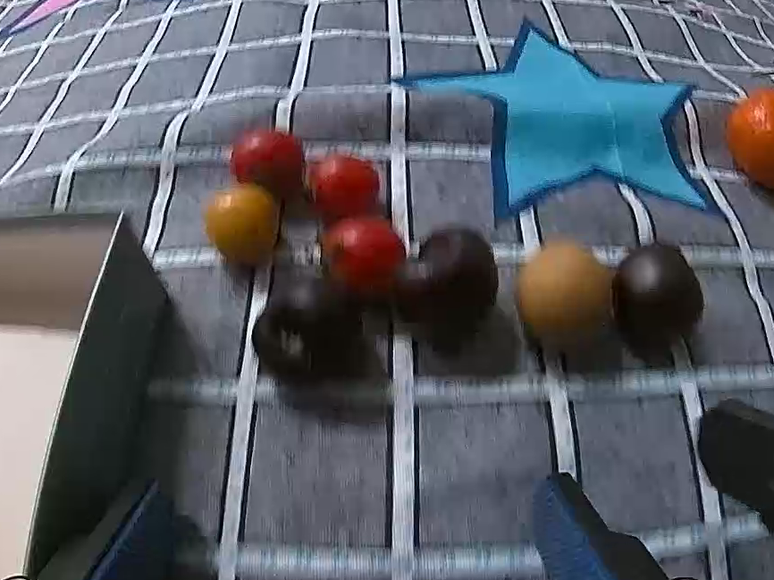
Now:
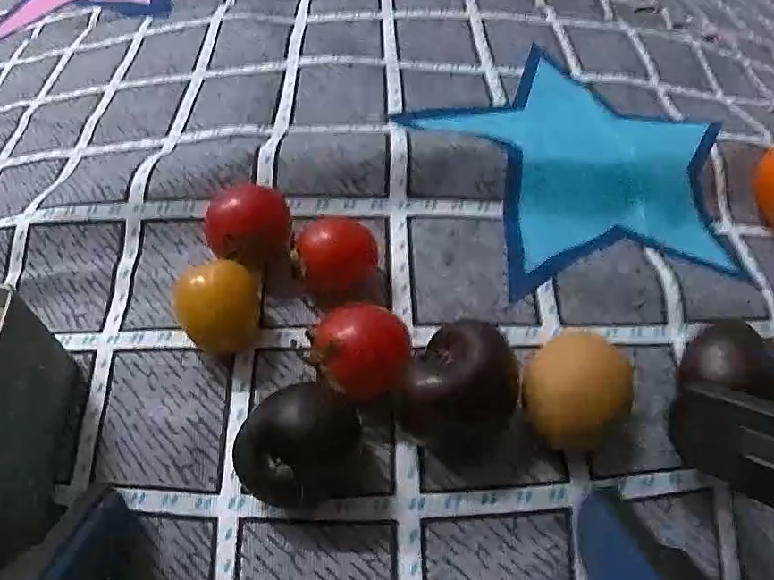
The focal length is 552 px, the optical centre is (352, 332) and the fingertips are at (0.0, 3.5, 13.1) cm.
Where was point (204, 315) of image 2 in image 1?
[228, 231]
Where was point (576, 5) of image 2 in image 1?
out of view
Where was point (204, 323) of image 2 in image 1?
[228, 236]
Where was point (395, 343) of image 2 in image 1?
[391, 249]
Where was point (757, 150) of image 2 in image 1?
[731, 106]
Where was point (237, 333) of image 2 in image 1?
[257, 246]
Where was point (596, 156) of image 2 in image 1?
[576, 109]
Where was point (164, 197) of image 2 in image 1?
[194, 144]
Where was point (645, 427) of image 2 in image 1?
[617, 332]
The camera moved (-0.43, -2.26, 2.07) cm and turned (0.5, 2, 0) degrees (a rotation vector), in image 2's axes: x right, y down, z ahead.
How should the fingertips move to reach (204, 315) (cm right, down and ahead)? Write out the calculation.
Match in image 1: (228, 231)
Lens distortion: small
Without the rotation = (228, 231) rotated by (-0.5, -2, 0) degrees = (208, 235)
Parallax in y = 235 - 315 = -80 px
Pixels from centre = 235 - 332 = -97 px
Depth = (focal length · move down - pixels from centre · move ahead) / parallax = (552 · (-2.26) - (-97) · 2.07) / (-80) = (-1247.52 - (-200.79)) / (-80) = -1046.73 / (-80) = 13.1 cm
Right of the camera = (x - centre x) · depth / focal length = (204 - 352) · 13.1 / 552 = -3.5 cm
Down from the camera = (y - centre y) · depth / focal length = (315 - 332) · 13.1 / 552 = -0.4 cm
From the fingertips = (right, down, depth) - fingertips = (-3.5, -0.4, 13.1) - (0.0, 3.5, 13.1) = (-3.5, -3.9, 0.0) cm
If I closed now, would that point be between the fingertips? no
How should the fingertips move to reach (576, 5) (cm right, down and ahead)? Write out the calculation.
Match in image 1: out of view, so can't triangulate
Estimated depth ≈ 23.2 cm
Right of the camera ≈ 11.6 cm
Down from the camera ≈ -16.9 cm
From the fingertips = (right, down, depth) - fingertips = (11.6, -16.9, 23.2) - (0.0, 3.5, 13.1) = (11.6, -20.4, 10.1) cm
If I closed now, would that point be between the fingertips? no
